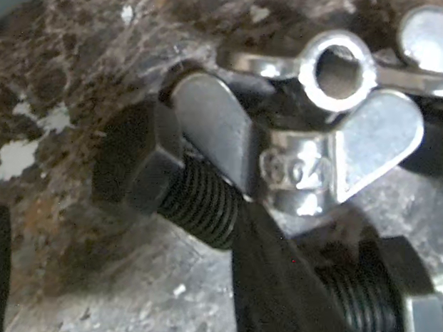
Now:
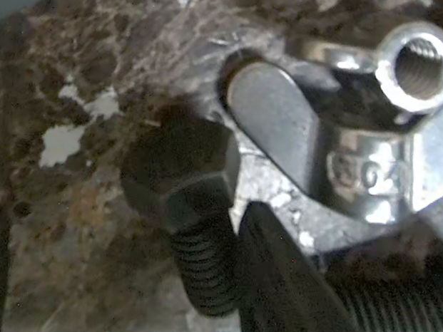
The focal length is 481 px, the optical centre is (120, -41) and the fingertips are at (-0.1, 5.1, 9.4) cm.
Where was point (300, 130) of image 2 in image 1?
[236, 134]
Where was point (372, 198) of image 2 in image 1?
[299, 192]
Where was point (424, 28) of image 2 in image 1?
[340, 35]
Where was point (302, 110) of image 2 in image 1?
[237, 115]
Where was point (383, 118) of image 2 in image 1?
[313, 118]
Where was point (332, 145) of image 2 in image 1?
[264, 146]
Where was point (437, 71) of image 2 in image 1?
[355, 74]
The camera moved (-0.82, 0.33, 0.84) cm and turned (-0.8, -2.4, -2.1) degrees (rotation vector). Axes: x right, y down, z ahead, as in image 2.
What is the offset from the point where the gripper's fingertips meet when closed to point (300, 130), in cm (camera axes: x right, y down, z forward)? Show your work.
Match in image 1: (236, 134)
Lens distortion: small
Without the rotation = (236, 134) rotated by (0.8, 2.4, 2.1) degrees = (250, 133)
Shift in x = 250 - 300 = -50 px
Pixels from centre = 250 - 120 = 130 px
Depth = (focal length · move right - pixels from centre · move ahead) / shift = (481 · (-0.82) - 130 · 0.84) / (-50) = (-394.42 - 109.2) / (-50) = -503.62 / (-50) = 10.1 cm
Right of the camera ≈ 3.8 cm
Down from the camera ≈ 3.4 cm
Offset = (right, down, depth) - fingertips = (3.8, 3.4, 10.1) - (-0.1, 5.1, 9.4) = (3.9, -1.7, 0.7) cm
Would closing now pinch that exact spot? maybe
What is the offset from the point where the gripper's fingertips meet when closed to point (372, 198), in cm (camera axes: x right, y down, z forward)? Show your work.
Match in image 1: (299, 192)
Lens distortion: small
Without the rotation = (299, 192) rotated by (0.8, 2.4, 2.1) degrees = (312, 194)
Shift in x = 312 - 372 = -60 px
Pixels from centre = 312 - 120 = 192 px
Depth = (focal length · move right - pixels from centre · move ahead) / shift = (481 · (-0.82) - 192 · 0.84) / (-60) = (-394.42 - 161.28) / (-60) = -555.7 / (-60) = 9.3 cm
Right of the camera ≈ 4.9 cm
Down from the camera ≈ 4.3 cm
Offset = (right, down, depth) - fingertips = (4.9, 4.3, 9.3) - (-0.1, 5.1, 9.4) = (5.0, -0.8, -0.1) cm
Would closing now pinch that exact spot? maybe
